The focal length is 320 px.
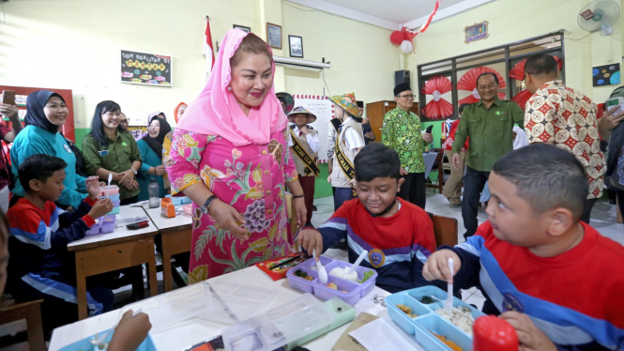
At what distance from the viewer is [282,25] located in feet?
17.8

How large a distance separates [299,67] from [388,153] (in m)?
4.54

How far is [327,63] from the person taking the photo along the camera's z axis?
19.2 ft

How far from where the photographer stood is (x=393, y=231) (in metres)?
1.30

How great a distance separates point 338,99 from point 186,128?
2191mm

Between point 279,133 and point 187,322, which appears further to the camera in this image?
point 279,133

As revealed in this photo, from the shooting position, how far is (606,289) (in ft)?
2.19

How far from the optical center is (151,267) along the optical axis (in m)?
1.95

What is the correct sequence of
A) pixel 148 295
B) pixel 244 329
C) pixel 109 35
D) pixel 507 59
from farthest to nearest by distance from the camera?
pixel 507 59, pixel 109 35, pixel 148 295, pixel 244 329

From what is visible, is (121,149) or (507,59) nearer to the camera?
(121,149)

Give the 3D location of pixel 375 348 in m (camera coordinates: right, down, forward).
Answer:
(0.14, 0.38, 0.70)

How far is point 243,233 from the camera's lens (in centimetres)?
113

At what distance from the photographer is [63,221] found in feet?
6.35

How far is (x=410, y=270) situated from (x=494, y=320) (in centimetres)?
89

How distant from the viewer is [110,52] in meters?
3.94

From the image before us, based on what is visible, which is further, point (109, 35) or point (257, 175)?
point (109, 35)

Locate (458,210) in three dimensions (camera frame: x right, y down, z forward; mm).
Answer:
(2150, 517, 4691)

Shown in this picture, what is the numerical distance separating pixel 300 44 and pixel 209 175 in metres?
4.95

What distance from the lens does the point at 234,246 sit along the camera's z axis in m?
1.28

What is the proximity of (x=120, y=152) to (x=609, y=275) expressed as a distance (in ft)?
11.0

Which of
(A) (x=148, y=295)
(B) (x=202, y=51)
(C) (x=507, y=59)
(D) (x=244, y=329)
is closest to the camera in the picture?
(D) (x=244, y=329)

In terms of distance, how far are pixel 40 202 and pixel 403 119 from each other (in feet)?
10.2

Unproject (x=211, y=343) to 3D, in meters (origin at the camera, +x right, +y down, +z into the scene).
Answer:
(-0.23, 0.38, 0.72)
